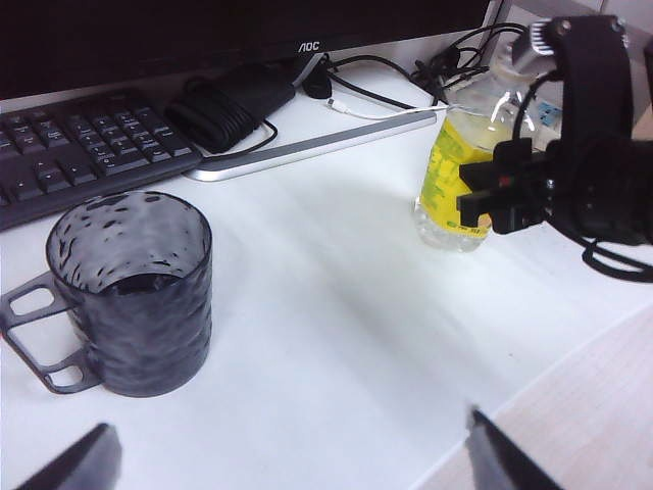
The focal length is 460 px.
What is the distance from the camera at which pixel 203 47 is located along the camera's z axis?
390 millimetres

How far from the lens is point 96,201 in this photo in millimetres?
250

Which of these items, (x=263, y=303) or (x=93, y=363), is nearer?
(x=93, y=363)

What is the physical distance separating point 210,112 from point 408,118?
0.780 feet

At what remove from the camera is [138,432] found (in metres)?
0.26

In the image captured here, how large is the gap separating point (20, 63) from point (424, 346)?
1.127ft

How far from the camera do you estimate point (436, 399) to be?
0.31m

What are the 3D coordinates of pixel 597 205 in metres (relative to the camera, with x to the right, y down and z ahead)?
(0.137, -0.021, 0.243)

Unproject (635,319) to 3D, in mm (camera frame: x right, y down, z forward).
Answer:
(254, 62, 394)

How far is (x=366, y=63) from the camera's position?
2.164 ft

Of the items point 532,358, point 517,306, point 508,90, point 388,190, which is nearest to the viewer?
point 508,90

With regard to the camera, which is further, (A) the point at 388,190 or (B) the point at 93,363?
(A) the point at 388,190

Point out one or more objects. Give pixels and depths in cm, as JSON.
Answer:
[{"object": "keyboard", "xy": [72, 142], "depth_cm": 39.1}, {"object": "cup", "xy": [134, 296], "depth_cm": 21.0}, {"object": "power adapter", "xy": [229, 98], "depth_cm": 46.3}]

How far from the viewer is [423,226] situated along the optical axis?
1.361ft

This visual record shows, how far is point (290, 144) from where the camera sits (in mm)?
478

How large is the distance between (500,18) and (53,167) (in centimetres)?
72.4

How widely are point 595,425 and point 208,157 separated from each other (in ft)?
1.27

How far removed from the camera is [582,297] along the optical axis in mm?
401
